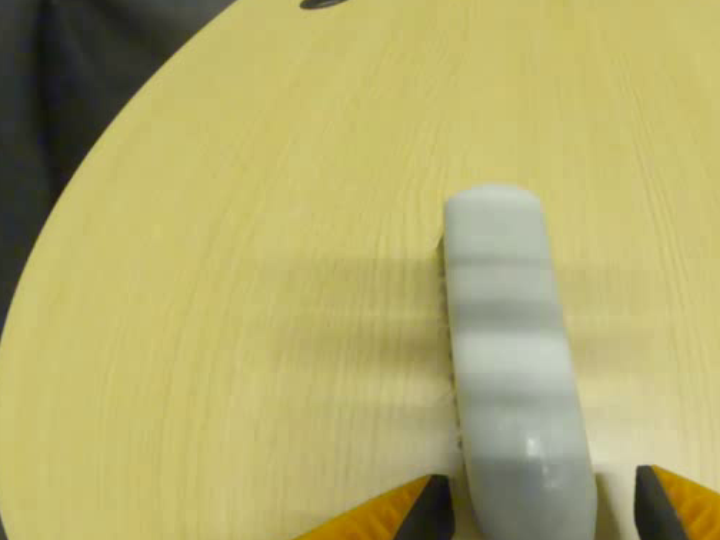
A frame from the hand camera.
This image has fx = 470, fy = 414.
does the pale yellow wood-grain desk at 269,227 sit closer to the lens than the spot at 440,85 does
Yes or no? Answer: Yes.
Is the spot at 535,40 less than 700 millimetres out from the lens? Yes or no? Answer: Yes.
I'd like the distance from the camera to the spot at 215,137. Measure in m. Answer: 0.316
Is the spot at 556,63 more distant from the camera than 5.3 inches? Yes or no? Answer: Yes.
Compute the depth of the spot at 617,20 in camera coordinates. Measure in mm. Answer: 321
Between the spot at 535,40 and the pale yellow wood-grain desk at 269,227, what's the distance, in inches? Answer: 10.7
